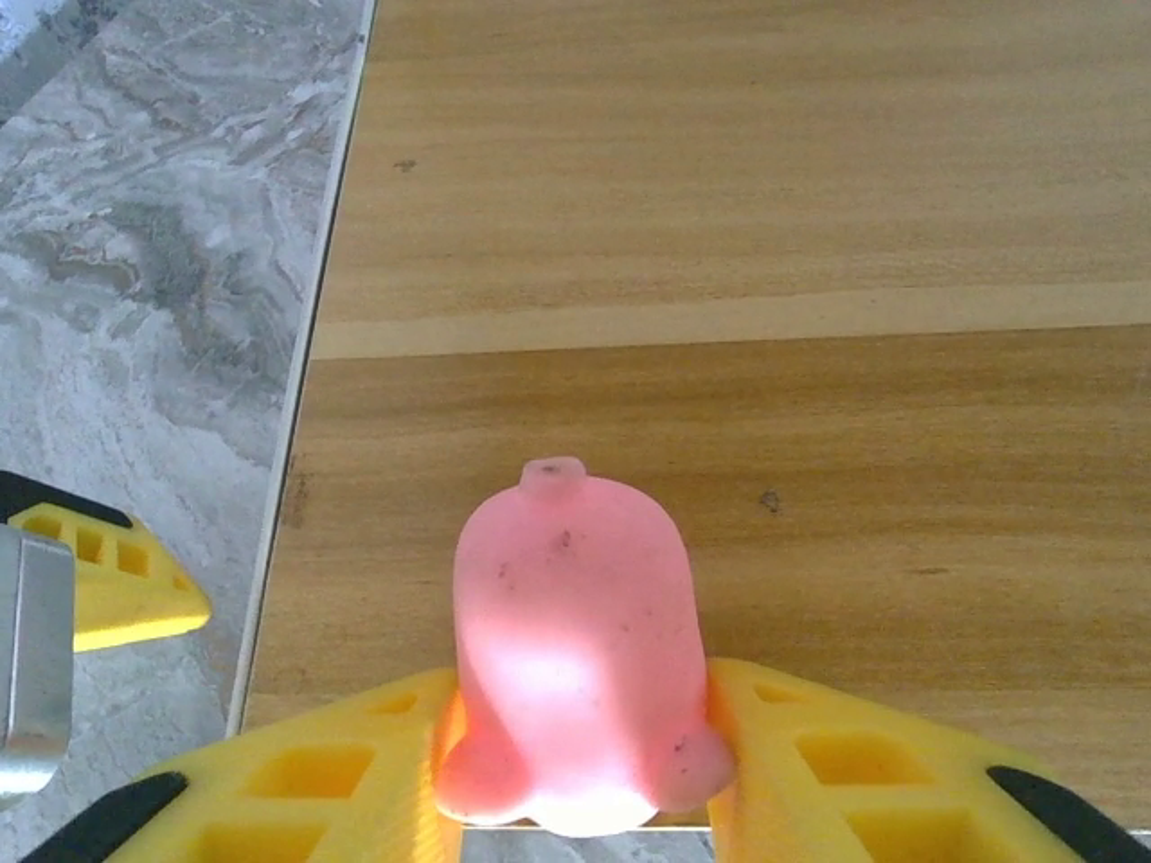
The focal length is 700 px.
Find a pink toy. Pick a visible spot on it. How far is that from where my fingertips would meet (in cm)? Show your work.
Where the fingertips would meet: pixel (585, 698), depth ≈ 9.3 cm
Pink toy: pixel (588, 738), depth ≈ 7.8 cm
Ahead = object depth − fingertip depth = 7.8 − 9.3 = -1.5 cm
Right of the fingertips ≈ 0.0 cm
Down from the fingertips ≈ -0.1 cm
Straight-line distance = √(ahead² + right² + down²) = √((-1.5)² + 0.0² + (-0.1)²) = 1.5 cm
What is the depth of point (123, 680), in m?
0.274
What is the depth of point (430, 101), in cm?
16.2
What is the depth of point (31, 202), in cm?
38.9
